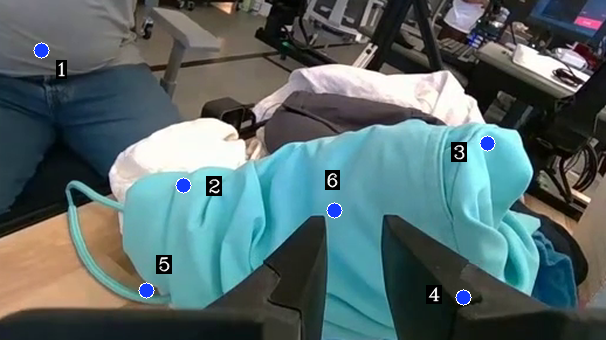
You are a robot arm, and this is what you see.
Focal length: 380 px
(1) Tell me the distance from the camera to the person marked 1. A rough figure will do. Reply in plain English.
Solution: In this image, the depth of the person marked 1 is roughly 0.58 metres.
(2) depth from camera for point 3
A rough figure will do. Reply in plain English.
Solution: Point 3 sits 0.17 metres from the camera.
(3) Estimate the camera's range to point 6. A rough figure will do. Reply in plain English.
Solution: By my estimate, point 6 is 0.20 metres from the camera.
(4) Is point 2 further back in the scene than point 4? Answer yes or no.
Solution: yes
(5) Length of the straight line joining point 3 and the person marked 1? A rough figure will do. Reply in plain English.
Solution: Measured in 3D, the distance from point 3 to the person marked 1 is 0.65 metres.
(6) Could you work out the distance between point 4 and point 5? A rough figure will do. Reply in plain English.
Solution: Straight-line distance, point 4 to point 5: 0.27 metres.
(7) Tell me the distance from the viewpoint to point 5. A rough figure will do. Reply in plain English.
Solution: The distance between the camera and point 5 comes out to 0.28 metres.
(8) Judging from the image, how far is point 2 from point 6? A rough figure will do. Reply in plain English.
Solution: The vector from point 2 to point 6 has a length of 0.12 metres.
